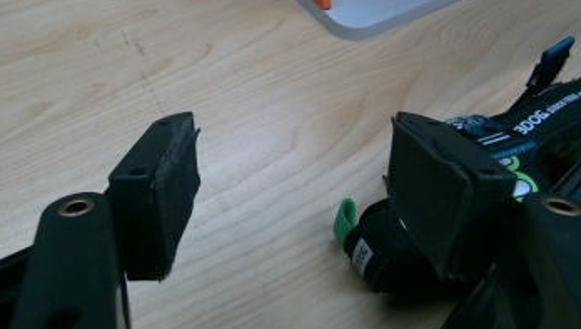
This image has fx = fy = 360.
Which is closer to where the photo was taken from, pixel (x=232, y=296) or pixel (x=349, y=55)? Tell me briefly.
Pixel (x=232, y=296) is closest.
Is pixel (x=339, y=232) further away from the camera than pixel (x=408, y=199)? Reply YES or NO.
YES
whats closer to the camera pixel (x=541, y=144) or pixel (x=166, y=69)
Tell me briefly.
Pixel (x=541, y=144) is in front.
